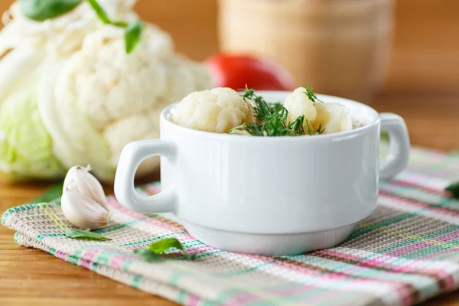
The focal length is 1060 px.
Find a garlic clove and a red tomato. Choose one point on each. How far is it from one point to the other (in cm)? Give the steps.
Garlic clove: pixel (83, 210), depth ≈ 53.0 cm
Red tomato: pixel (249, 73), depth ≈ 85.4 cm
Offset in the image plane ≈ 12.8 cm
Depth offset = 85.4 - 53.0 = 32.4 cm
Distance = sqrt(offset in the image plane^2 + depth offset^2) = sqrt(12.8^2 + 32.4^2) = 34.8 cm
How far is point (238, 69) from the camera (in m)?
0.856
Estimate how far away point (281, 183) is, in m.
0.480
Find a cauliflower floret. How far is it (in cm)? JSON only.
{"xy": [213, 110], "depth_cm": 49.2}
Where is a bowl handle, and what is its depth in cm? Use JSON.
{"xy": [129, 174], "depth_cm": 49.7}
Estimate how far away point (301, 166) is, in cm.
47.9
